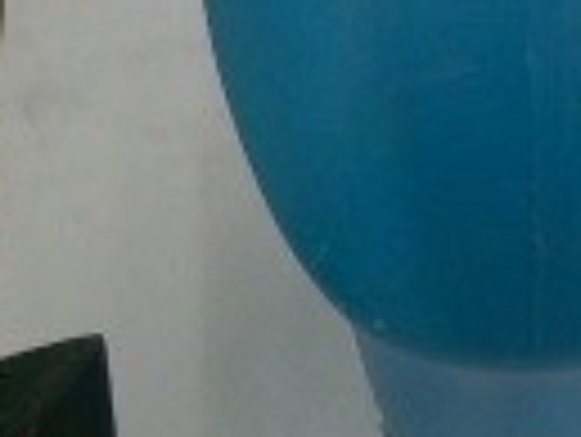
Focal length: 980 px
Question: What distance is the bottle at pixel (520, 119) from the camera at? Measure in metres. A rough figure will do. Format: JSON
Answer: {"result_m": 0.07}

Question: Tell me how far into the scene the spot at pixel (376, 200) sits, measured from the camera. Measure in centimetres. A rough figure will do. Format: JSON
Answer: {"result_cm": 7}

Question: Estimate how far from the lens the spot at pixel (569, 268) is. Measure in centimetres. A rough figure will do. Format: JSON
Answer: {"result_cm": 7}

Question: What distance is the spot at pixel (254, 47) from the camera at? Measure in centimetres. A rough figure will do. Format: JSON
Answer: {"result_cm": 8}

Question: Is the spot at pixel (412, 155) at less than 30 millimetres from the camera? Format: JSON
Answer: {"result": false}

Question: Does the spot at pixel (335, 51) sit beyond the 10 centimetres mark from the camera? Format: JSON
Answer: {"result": false}

